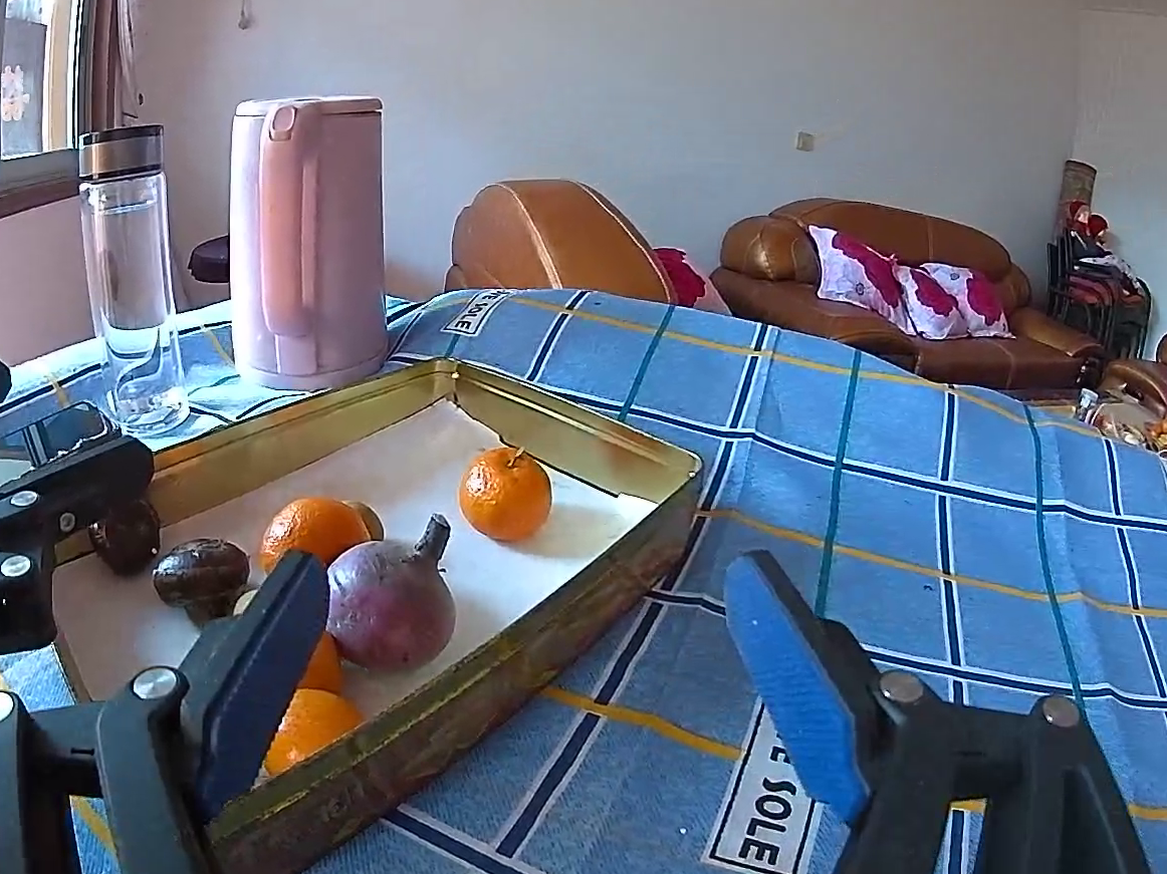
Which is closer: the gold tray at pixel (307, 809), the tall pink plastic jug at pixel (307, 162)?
Pretty sure it's the gold tray.
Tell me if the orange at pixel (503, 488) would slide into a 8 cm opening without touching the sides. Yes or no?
yes
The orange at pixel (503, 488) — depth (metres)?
Maybe 0.293 m.
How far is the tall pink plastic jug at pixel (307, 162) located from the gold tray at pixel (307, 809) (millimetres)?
Looks like 367 mm.
